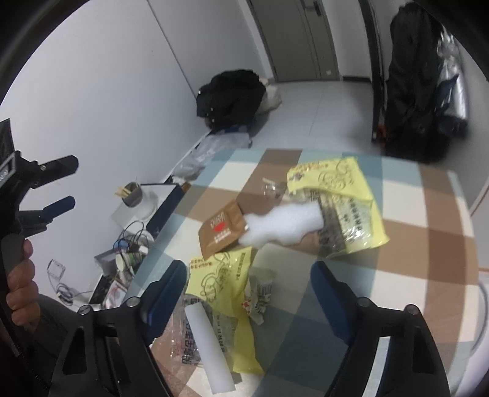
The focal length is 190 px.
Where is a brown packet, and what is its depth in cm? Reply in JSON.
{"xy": [222, 231], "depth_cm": 20.6}
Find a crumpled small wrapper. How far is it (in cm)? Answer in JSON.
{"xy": [260, 293], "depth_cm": 15.5}
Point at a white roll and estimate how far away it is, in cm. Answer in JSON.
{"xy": [211, 345], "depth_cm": 13.5}
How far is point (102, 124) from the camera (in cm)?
62.7
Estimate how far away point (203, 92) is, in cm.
101.1
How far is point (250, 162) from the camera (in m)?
0.298
